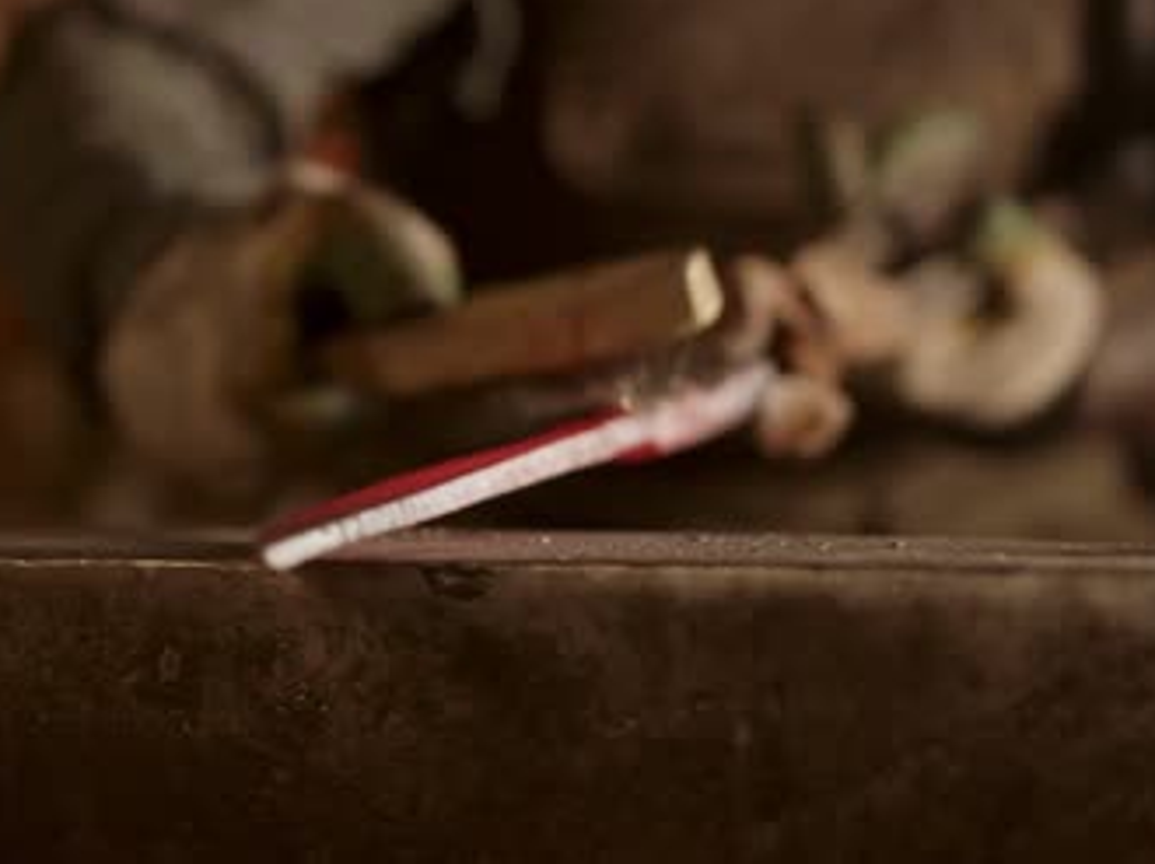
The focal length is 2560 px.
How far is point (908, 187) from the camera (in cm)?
129.7
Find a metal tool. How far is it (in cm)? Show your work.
Location: (523, 463)
Opposite edges: (260, 547), (775, 372)
Size in the image = √((775 - 260)² + (547 - 372)²) = 544 px
Physical size ≈ 16.1 cm
Distance from the camera = focal length · physical size / size in the image = 2560 · 16.1 / 544 = 75.8 cm
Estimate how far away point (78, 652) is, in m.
0.730
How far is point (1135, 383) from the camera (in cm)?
125.8
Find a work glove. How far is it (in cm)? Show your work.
Location: (260, 323)
Opposite edges: (127, 442), (407, 204)
Size in the image = √((407 - 127)² + (442 - 204)²) = 367 px
Physical size ≈ 15.2 cm
Distance from the camera = focal length · physical size / size in the image = 2560 · 15.2 / 367 = 106.0 cm
